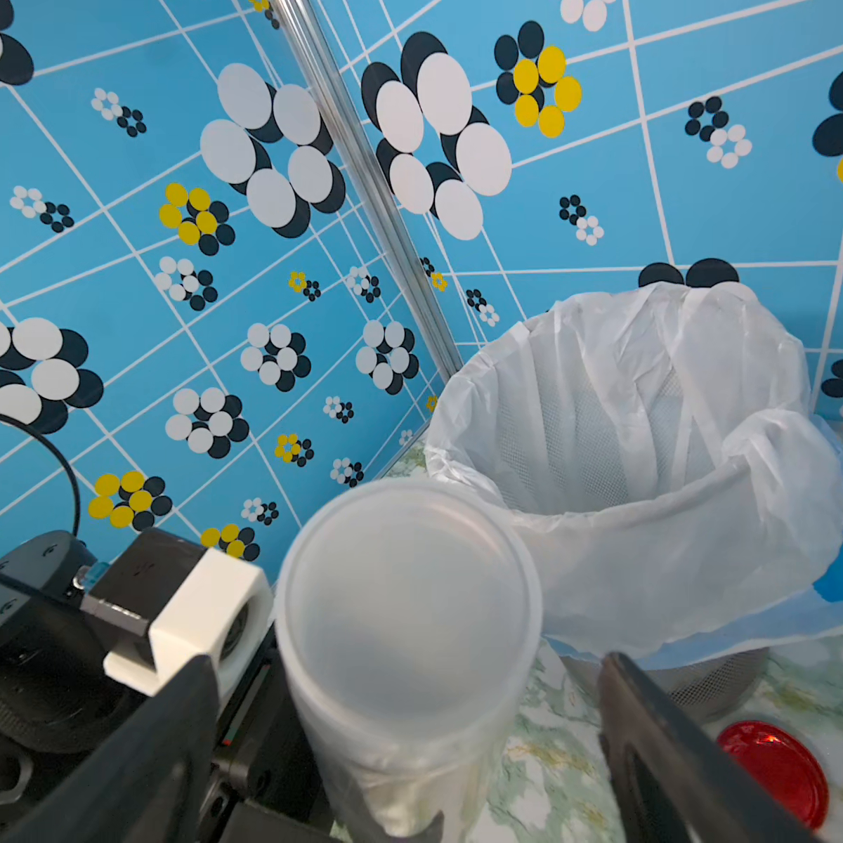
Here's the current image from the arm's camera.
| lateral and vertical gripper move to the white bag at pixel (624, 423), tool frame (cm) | 21.1 right; 11.7 down |
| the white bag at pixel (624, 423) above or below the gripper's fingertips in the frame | above |
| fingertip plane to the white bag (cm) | 33.0 |
